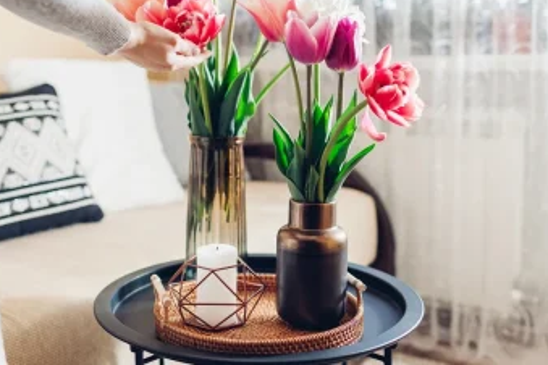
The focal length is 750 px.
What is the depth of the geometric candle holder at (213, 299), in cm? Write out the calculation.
Opposite edges: (167, 290), (265, 290)
Actual size ≈ 13.7 cm
Size in pixels = 265 - 167 = 98 px
Distance = focal length × actual size / size in pixels = 750 × 13.7 / 98 = 104.8 cm
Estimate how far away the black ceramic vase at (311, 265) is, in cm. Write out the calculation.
Opposite edges: (311, 203), (311, 330)
Actual size ≈ 17.3 cm
Size in pixels = 330 - 203 = 127 px
Distance = focal length × actual size / size in pixels = 750 × 17.3 / 127 = 102.2 cm
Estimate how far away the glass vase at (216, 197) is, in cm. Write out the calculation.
Opposite edges: (192, 135), (191, 256)
Actual size ≈ 18.7 cm
Size in pixels = √((192 - 191)² + (256 - 135)²) = 121 px
Distance = focal length × actual size / size in pixels = 750 × 18.7 / 121 = 115.9 cm
